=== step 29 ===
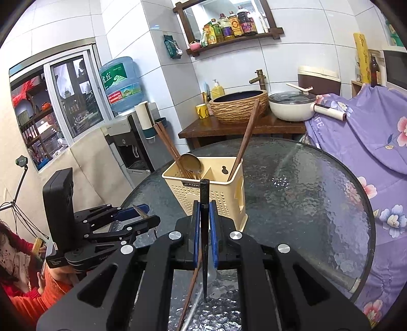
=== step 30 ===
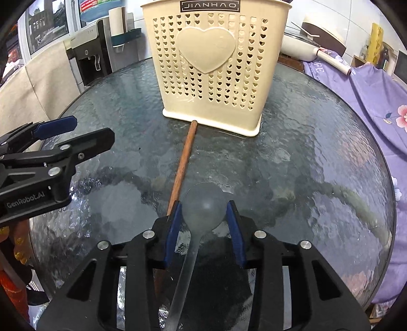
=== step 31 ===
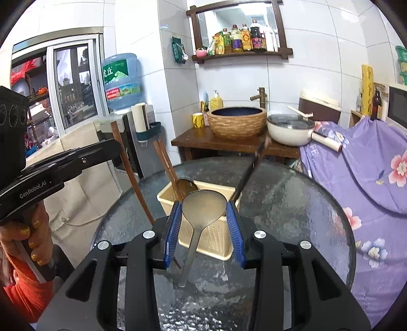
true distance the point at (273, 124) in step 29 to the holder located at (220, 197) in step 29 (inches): 26.0
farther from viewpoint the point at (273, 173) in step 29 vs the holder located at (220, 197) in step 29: point at (273, 173) in step 29
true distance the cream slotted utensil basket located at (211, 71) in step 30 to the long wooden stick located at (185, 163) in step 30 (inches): 3.8
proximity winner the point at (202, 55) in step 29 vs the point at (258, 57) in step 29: point at (258, 57) in step 29
